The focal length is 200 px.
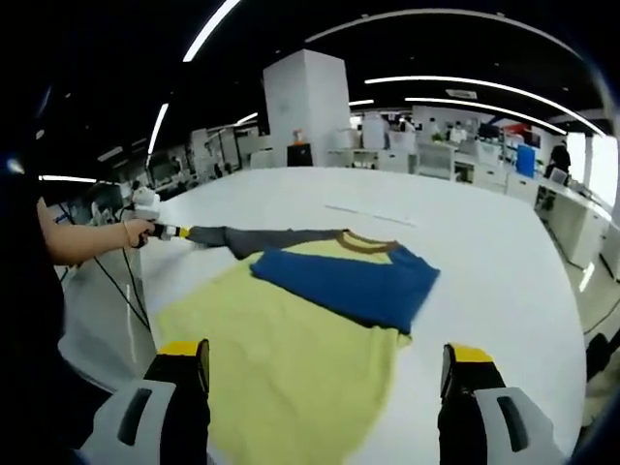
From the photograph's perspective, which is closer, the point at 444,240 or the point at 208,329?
the point at 208,329

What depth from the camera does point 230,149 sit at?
5.057 m

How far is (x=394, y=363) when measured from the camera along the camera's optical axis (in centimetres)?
19.2

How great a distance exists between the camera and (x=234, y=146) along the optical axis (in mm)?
5106

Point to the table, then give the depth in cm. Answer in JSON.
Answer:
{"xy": [484, 252], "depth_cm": 34.1}

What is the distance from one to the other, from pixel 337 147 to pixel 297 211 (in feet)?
8.008

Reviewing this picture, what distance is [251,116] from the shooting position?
15.549 feet

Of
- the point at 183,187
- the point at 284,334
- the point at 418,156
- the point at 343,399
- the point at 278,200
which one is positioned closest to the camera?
the point at 343,399

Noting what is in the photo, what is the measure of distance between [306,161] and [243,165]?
341.2 cm

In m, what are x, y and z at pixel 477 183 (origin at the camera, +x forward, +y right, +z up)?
(1.646, 1.657, 0.707)

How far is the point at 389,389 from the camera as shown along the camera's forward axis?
16.9 centimetres

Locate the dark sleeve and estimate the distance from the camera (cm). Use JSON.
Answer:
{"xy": [257, 235], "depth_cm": 50.4}

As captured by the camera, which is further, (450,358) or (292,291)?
(292,291)

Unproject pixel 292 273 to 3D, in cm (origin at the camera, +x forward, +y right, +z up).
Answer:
(35.5, -5.2, -4.2)

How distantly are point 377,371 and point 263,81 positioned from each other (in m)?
3.998

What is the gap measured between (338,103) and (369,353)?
3618 millimetres

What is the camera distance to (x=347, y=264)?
0.359 m

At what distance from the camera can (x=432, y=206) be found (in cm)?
56.6

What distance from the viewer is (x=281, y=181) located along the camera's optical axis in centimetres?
107.9
